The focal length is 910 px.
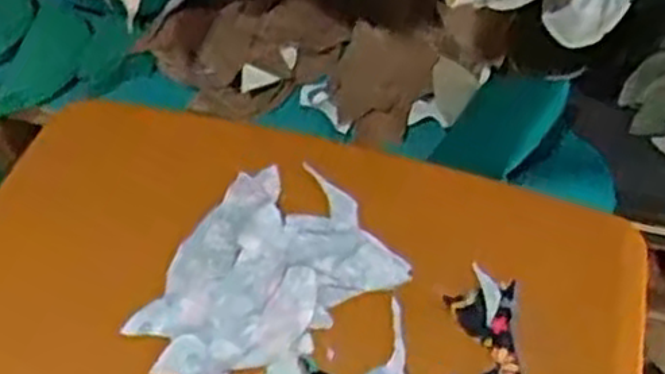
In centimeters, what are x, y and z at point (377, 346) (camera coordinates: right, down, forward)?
(3.0, 10.4, 61.1)

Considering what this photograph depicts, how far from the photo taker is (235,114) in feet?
2.829

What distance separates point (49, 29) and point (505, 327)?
0.540 meters

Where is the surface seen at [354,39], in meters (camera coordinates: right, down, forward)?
(0.021, -0.142, 0.874)

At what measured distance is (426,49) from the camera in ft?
2.664

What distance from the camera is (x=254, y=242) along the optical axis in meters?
0.653

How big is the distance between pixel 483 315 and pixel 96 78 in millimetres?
449

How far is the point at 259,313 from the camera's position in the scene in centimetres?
62.3

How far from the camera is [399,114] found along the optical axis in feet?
2.700

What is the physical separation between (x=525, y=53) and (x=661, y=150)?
15.9 centimetres

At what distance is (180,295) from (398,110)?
0.284m

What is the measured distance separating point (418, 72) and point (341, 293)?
26.9cm

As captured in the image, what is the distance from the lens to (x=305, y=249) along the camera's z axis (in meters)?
0.647

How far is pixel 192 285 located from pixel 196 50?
0.939 ft

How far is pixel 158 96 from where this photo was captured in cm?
87.2

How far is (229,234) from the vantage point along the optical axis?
2.174ft

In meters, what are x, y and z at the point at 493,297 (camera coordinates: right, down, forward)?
(0.110, 0.075, 0.621)

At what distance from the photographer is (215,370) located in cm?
60.8
